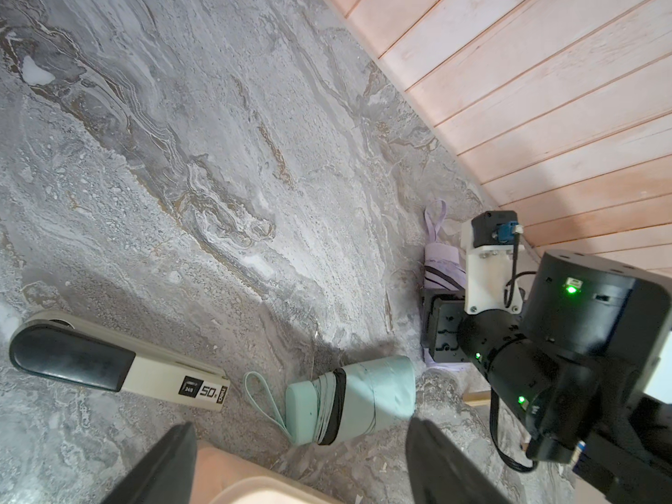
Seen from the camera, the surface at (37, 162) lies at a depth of 0.211 m.
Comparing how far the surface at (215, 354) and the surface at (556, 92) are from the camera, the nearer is the surface at (215, 354).
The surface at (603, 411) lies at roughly 0.197 m from the camera.
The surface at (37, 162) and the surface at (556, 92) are 0.582 m apart.
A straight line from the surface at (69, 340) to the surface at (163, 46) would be 0.256 m long.
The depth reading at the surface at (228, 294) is 0.285 m.
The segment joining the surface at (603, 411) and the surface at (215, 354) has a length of 0.277 m.
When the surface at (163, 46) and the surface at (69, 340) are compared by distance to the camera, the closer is the surface at (69, 340).
